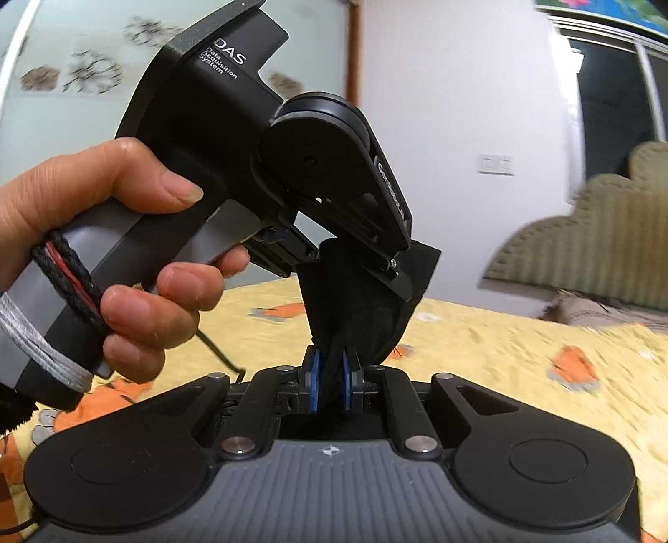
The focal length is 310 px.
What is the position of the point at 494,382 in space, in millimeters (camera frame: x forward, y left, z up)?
(382, -226, -140)

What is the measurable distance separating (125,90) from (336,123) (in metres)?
0.940

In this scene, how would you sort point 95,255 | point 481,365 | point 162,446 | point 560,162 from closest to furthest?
1. point 162,446
2. point 95,255
3. point 481,365
4. point 560,162

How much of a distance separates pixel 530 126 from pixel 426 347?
1281 mm

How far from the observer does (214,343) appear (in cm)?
47.0

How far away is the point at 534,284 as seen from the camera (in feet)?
3.851

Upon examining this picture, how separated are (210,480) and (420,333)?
0.556m

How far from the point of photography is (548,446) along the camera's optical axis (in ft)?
0.157

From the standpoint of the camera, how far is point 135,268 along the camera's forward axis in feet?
0.322

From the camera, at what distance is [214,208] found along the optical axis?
0.384ft

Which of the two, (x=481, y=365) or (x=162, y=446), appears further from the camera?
(x=481, y=365)

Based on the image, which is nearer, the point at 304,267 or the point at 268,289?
the point at 304,267

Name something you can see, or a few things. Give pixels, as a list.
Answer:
- braided black-and-red cord [67,275]

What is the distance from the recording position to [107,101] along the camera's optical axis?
0.585 m

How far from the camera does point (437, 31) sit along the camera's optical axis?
4.062 feet

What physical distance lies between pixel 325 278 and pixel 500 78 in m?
1.621

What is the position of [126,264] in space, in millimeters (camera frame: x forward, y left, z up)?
(95, 75, 7)

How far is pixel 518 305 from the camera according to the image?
1.246 metres
